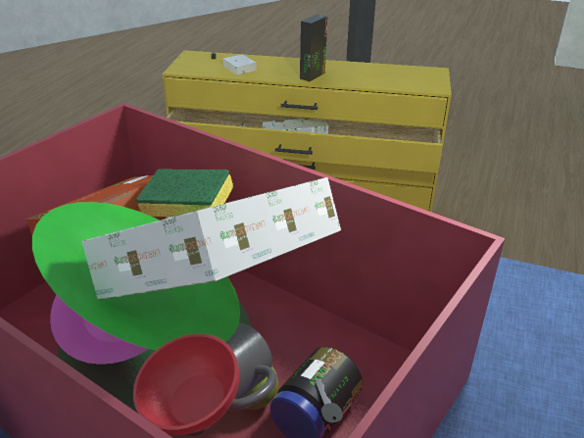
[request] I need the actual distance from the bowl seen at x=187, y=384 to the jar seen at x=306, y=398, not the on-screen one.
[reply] 15.5 cm
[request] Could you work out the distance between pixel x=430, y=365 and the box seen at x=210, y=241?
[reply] 23.9 cm
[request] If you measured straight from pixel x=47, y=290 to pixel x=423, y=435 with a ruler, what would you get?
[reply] 57.9 cm
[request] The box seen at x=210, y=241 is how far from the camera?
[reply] 50.9 cm
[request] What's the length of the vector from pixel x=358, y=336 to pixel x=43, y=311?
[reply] 44.9 cm
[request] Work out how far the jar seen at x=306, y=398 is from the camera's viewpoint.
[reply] 67.4 cm
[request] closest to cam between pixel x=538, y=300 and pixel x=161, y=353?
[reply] pixel x=161, y=353
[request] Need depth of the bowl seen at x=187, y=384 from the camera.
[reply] 57.8 cm
